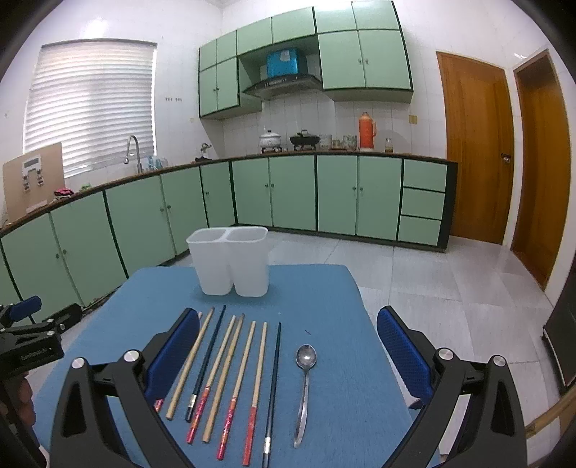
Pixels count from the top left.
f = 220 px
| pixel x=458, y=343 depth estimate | 75 centimeters |
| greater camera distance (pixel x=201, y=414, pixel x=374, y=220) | pixel x=374, y=220 |
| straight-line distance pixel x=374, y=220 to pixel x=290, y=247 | 76 centimeters |
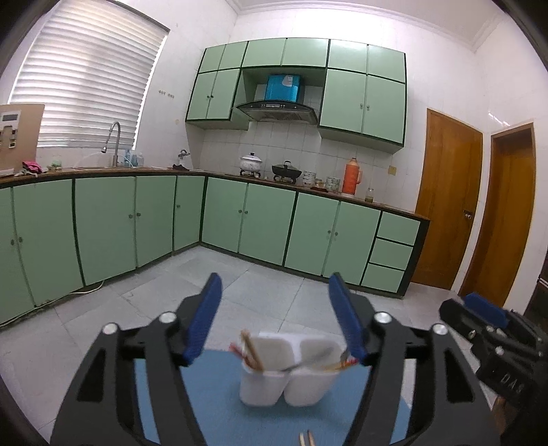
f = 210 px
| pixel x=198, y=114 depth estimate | 208 centimeters |
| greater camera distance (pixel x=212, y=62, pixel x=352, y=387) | pixel x=212, y=62 |
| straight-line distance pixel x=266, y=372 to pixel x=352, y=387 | 23 centimeters |
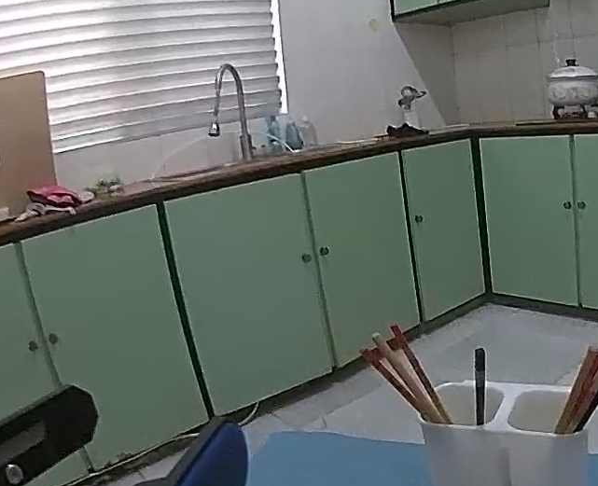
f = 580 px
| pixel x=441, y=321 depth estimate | 236 centimeters |
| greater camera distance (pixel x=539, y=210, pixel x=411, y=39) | pixel x=411, y=39 |
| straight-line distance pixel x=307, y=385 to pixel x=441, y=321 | 69 centimeters |
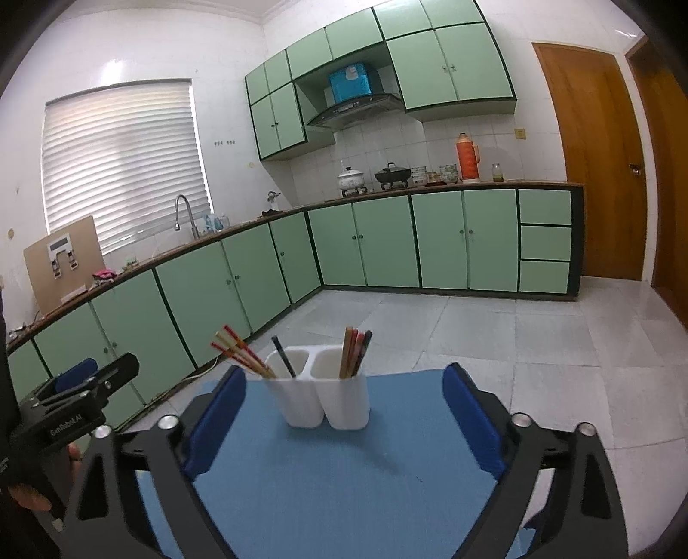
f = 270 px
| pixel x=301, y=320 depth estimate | 198 centimeters |
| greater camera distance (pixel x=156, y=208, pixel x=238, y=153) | pixel x=238, y=153 |
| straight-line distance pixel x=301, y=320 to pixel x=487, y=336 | 131 centimeters |
